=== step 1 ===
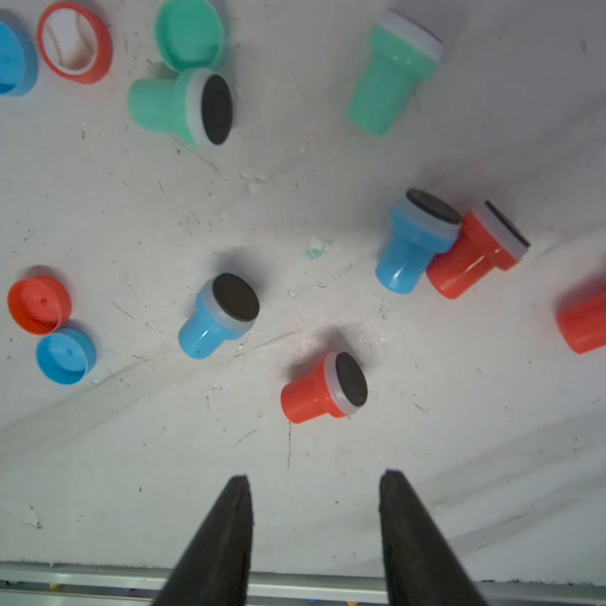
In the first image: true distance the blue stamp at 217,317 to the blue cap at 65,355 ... 10 cm
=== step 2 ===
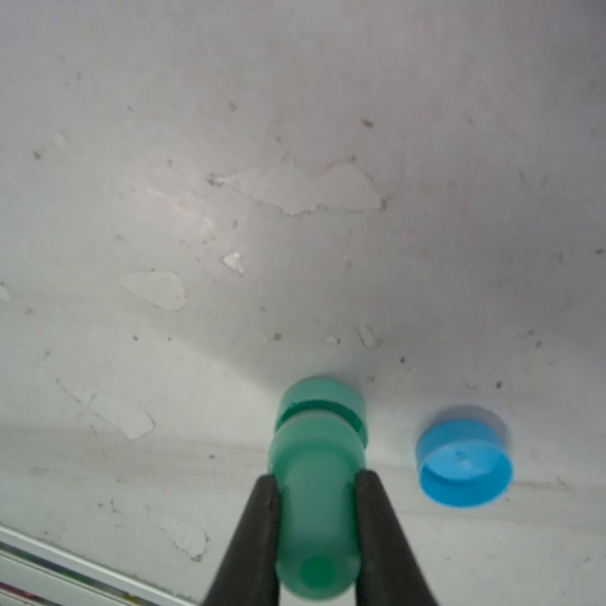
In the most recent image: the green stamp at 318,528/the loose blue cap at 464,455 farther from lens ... The loose blue cap
